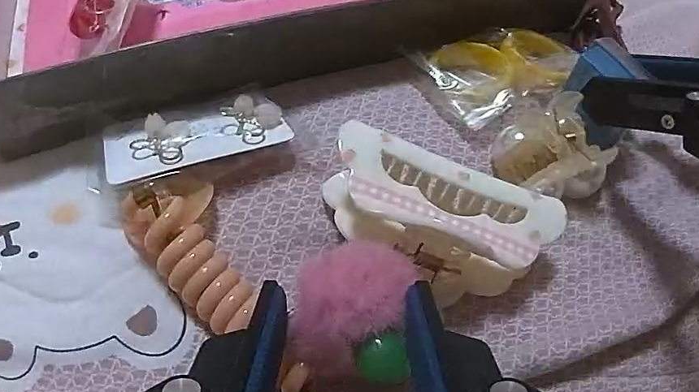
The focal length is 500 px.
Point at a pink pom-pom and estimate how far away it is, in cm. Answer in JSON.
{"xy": [353, 286], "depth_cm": 11.7}
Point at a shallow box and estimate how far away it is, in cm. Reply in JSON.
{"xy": [28, 95], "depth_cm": 14.9}
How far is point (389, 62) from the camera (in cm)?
20.9
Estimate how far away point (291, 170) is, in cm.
17.1
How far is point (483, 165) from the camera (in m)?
0.181
